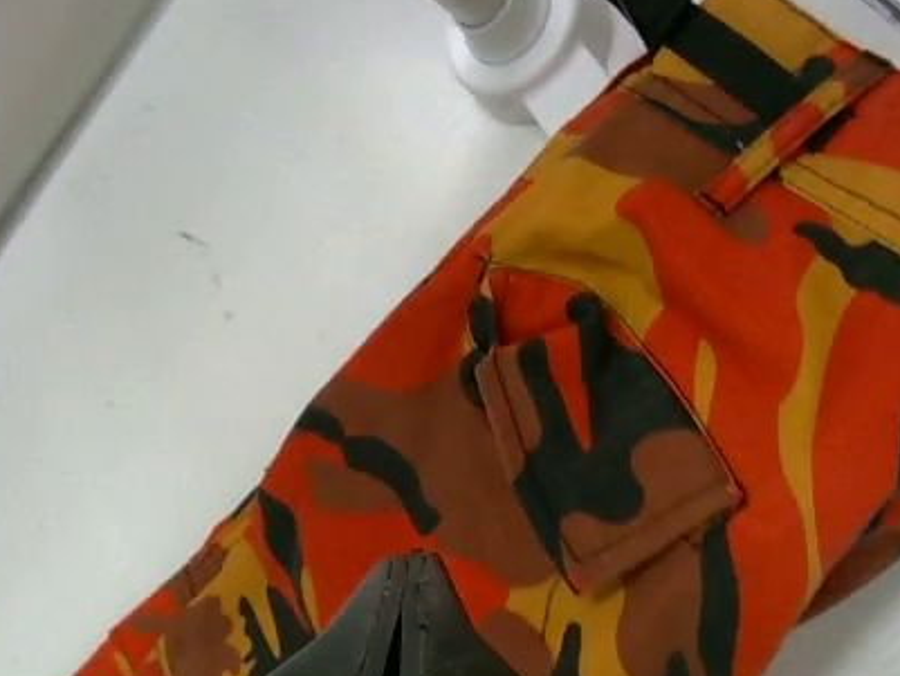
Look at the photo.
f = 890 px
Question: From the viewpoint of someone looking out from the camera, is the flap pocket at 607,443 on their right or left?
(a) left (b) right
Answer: b

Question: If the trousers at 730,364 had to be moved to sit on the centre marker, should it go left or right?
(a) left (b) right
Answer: a

